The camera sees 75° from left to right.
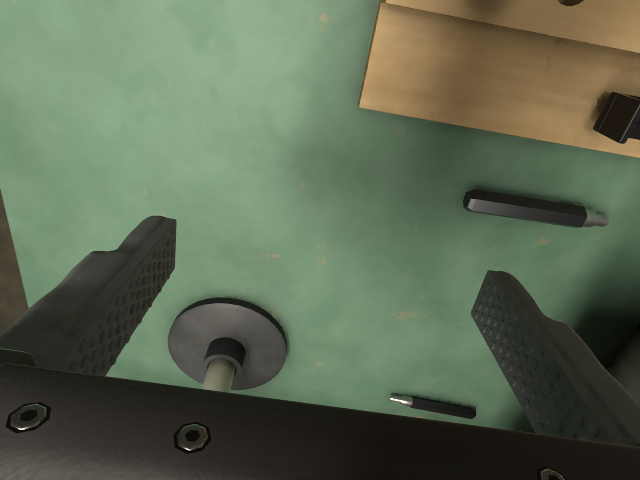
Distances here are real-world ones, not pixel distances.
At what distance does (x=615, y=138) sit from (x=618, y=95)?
1.13 inches

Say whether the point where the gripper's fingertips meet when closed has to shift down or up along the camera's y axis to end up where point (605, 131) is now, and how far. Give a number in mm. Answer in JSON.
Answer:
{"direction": "up", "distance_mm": 81}

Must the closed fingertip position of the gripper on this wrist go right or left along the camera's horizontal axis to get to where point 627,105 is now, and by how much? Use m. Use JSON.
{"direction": "right", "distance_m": 0.185}

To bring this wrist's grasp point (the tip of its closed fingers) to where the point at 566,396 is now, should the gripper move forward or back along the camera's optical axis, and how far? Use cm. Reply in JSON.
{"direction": "back", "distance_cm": 5.0}

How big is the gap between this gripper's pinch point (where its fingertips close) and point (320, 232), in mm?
217

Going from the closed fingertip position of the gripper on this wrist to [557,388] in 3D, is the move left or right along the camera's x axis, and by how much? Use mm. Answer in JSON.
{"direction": "right", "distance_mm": 55}

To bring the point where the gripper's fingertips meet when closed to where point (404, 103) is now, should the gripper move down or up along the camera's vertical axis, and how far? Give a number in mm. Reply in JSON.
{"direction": "up", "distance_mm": 108}

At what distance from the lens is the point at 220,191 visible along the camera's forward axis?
1.149 feet

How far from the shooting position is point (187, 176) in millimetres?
344

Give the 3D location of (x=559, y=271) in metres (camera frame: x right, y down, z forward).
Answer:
(0.219, 0.029, 0.384)

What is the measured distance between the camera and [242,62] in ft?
0.982

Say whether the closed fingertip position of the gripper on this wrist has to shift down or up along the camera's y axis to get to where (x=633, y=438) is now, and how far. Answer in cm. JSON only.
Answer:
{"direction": "down", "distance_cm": 3.1}

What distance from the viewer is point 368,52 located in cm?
29.5

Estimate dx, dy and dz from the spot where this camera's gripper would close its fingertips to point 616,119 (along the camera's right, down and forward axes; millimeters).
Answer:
(184, -87, 114)

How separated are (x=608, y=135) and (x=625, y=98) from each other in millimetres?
23

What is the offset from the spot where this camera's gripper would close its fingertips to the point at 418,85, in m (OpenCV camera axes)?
(0.065, -0.118, 0.142)

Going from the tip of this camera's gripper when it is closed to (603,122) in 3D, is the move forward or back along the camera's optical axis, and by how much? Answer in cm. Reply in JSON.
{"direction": "forward", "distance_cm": 12.5}

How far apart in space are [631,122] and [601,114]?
0.093 ft

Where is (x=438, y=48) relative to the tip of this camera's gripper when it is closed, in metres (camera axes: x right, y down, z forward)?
(0.075, -0.139, 0.129)

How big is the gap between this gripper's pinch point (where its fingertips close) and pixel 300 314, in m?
0.271
